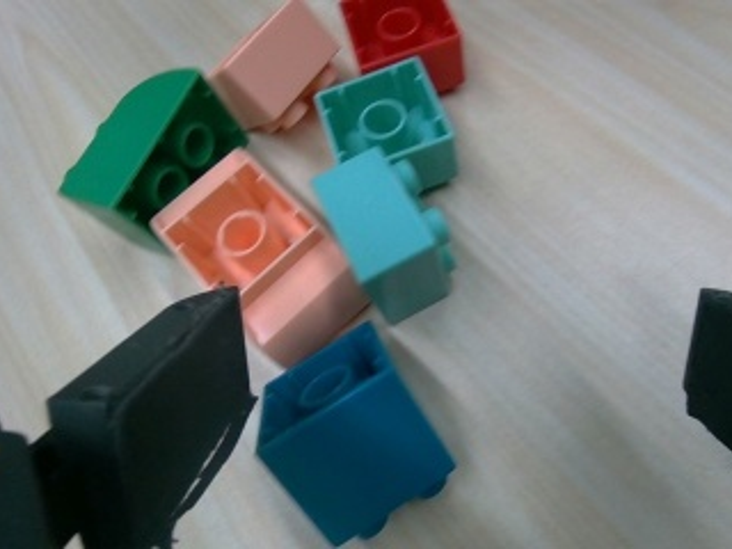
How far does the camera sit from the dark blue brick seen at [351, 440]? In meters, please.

0.103 meters.

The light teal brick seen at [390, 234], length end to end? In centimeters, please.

4.2 centimeters.

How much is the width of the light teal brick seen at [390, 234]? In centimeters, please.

2.3 centimeters.

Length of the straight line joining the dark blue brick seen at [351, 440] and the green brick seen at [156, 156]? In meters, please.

0.100 meters.

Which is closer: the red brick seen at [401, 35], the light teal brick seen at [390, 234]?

The light teal brick.

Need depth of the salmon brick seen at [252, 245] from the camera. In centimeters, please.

13.6 centimeters.

